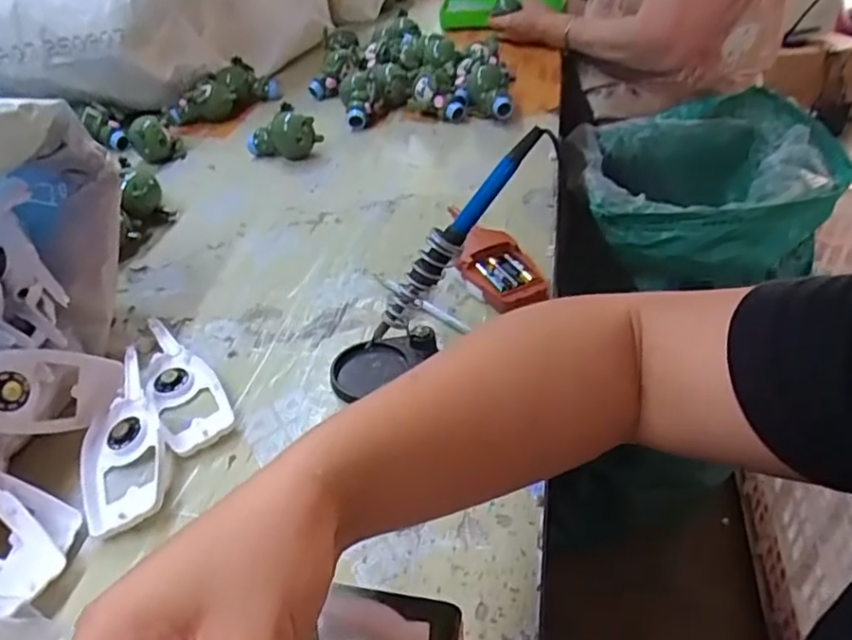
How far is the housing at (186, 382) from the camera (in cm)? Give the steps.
Edges: (152, 317), (207, 447)
Actual size parallel to the image plane ≈ 11.7 cm
Size in pixels = √((207 - 152)² + (447 - 317)²) = 141 px
Focal length ≈ 630 px
Depth = focal length × actual size / size in pixels = 630 × 11.7 / 141 = 52.3 cm
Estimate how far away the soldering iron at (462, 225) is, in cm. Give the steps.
Edges: (552, 135), (370, 343)
Actual size parallel to the image plane ≈ 20.7 cm
Size in pixels = √((552 - 370)² + (343 - 135)²) = 276 px
Depth = focal length × actual size / size in pixels = 630 × 20.7 / 276 = 47.2 cm
